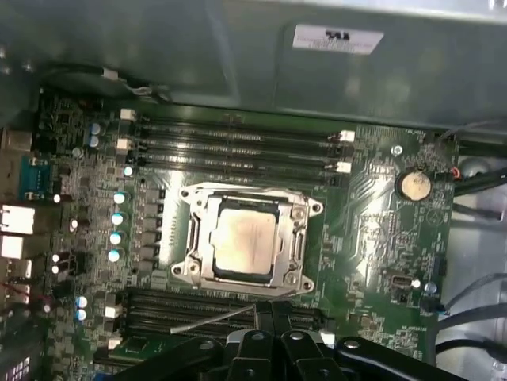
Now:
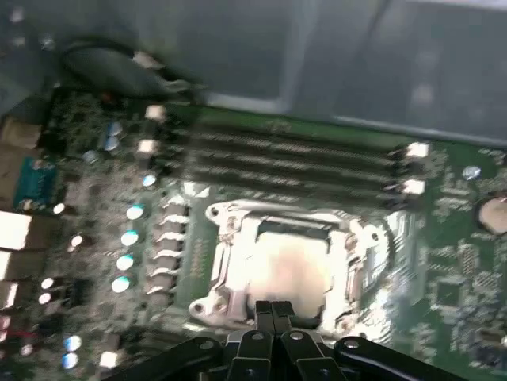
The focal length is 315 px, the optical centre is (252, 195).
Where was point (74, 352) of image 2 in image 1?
[83, 308]
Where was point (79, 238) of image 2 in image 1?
[77, 220]
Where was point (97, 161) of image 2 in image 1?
[83, 156]
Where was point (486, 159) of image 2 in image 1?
[409, 139]
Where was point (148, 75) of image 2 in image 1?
[117, 85]
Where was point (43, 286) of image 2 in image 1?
[53, 259]
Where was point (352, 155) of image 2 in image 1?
[297, 140]
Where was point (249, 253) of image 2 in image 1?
[214, 226]
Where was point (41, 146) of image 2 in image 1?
[35, 148]
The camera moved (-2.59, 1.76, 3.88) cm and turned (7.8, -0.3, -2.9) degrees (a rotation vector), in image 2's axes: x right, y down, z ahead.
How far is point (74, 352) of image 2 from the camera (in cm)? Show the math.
Same point in image 1: (83, 308)
Lens distortion: small
Corrected for the turn = (83, 308) rotated by (-7.8, 0.3, 2.9) degrees = (68, 349)
Parallax in x = 68 − 74 = -6 px, too small to triangulate
Estimated depth ≈ 17.8 cm
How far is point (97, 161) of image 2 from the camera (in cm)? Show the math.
Same point in image 1: (83, 156)
Lens distortion: small
Corrected for the turn = (83, 156) rotated by (-7.8, 0.3, 2.9) degrees = (88, 191)
Parallax in y = 191 − 161 = 30 px
Pixels from centre = 191 − 195 = -4 px
Depth = (focal length × move down − pixels from centre × move ahead) ÷ parallax = (315 × 1.76 − (-4) × 3.88) ÷ 30 = (554.4 − (-15.52)) ÷ 30 = 569.92 ÷ 30 = 19.0 cm
